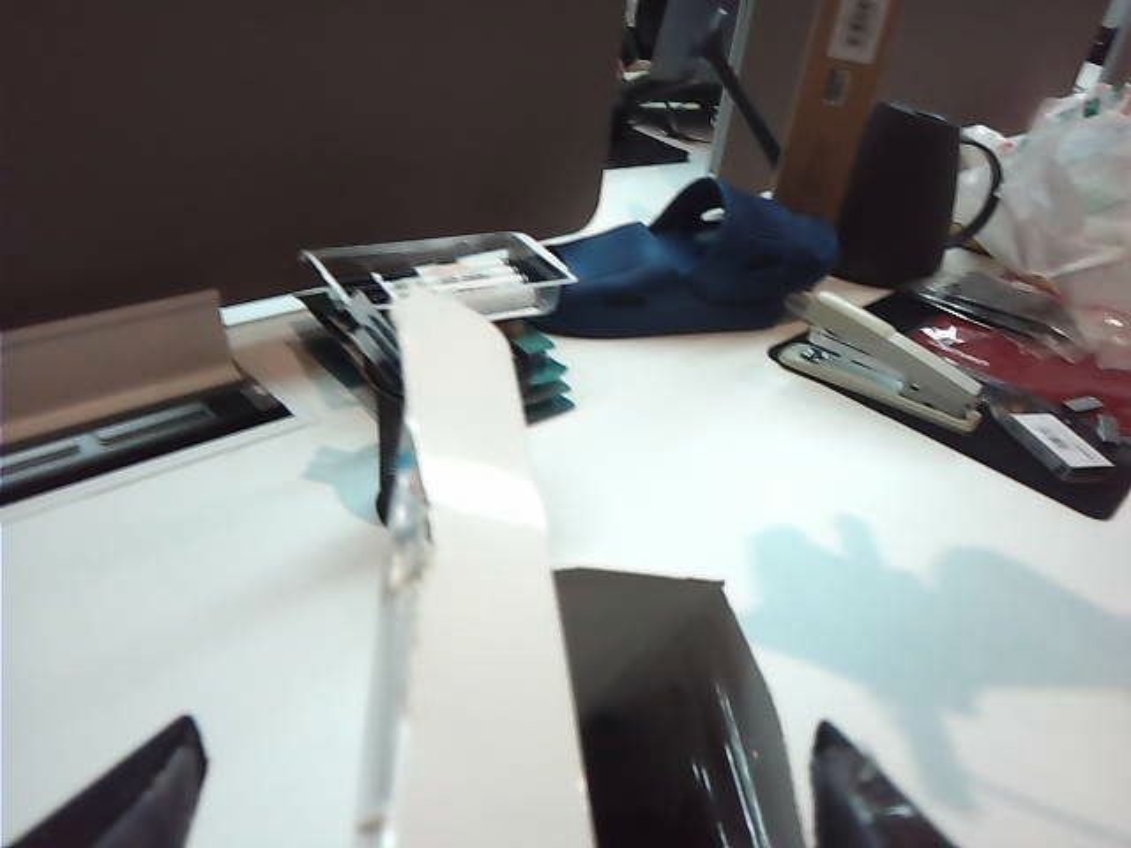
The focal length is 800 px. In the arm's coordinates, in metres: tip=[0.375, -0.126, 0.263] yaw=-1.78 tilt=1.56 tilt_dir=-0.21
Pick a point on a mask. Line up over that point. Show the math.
Mask: pixel (665, 725)
Where the gripper would land: (502, 747)
Gap right in the image ≈ 0.032 m
Gap up in the image ≈ 0.074 m
Image right, in the arm's axes = (cos(yaw), sin(yaw)) = (cos(-1.78), sin(-1.78)) = (-0.208, -0.978)
Image up, in the arm's axes = (-sin(yaw), cos(yaw)) = (0.978, -0.208)
Move = gap right * image right + gap up * image up = 0.032 * (-0.208, -0.978) + 0.074 * (0.978, -0.208) = (0.066, -0.047) m
New position = tip + move = (0.375, -0.126) + (0.066, -0.047) = (0.441, -0.173) m
Length of the move = sqrt(0.066^2 + (-0.047)^2) = 0.081 m
Lined up to begin with (within 0.02 m)? 0.081 >= 0.02, so no
